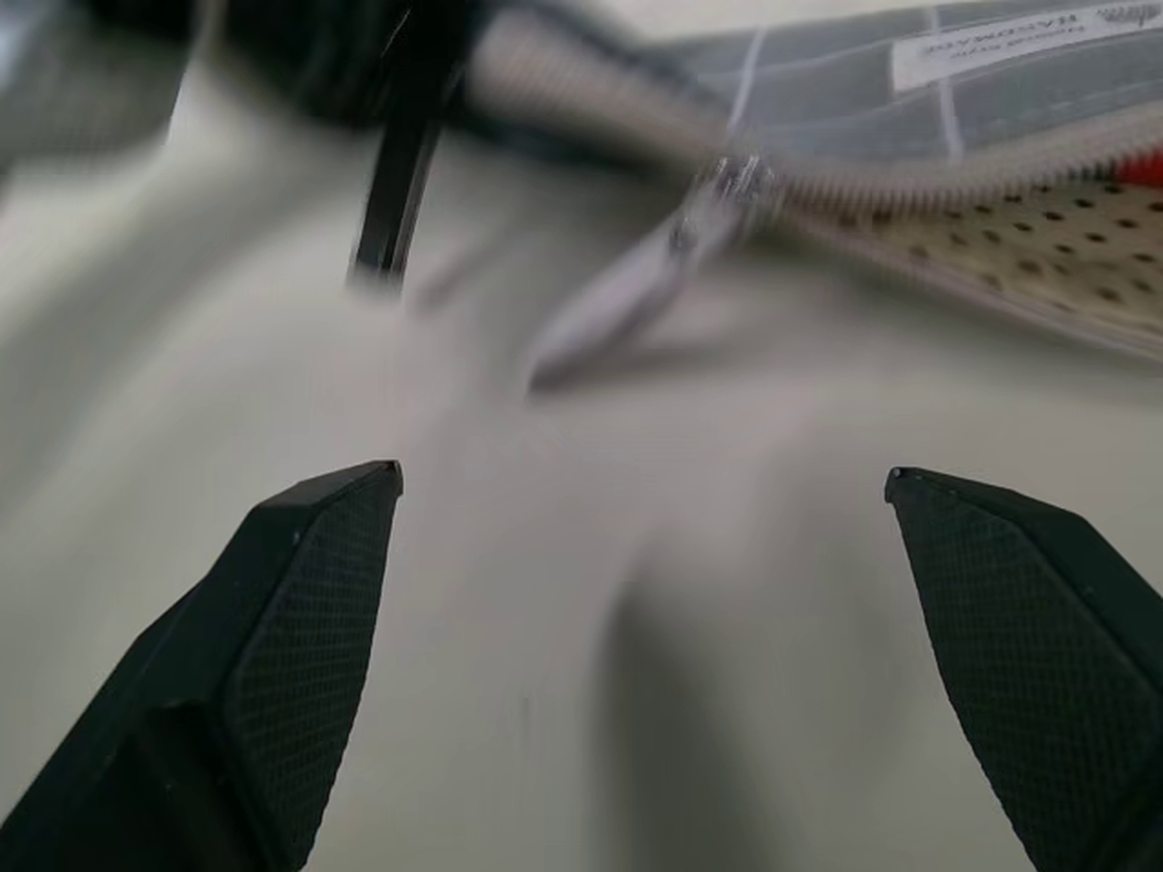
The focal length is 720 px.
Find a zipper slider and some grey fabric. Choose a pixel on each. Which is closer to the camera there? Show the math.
Zipper slider: pixel (736, 195), depth ≈ 13.3 cm
Grey fabric: pixel (825, 64), depth ≈ 15.9 cm
Compare the depths: 13.3 < 15.9
Answer: zipper slider
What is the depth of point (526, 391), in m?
0.162
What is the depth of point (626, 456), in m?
0.147
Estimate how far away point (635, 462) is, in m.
0.146
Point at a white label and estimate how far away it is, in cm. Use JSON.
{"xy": [927, 59], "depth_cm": 15.0}
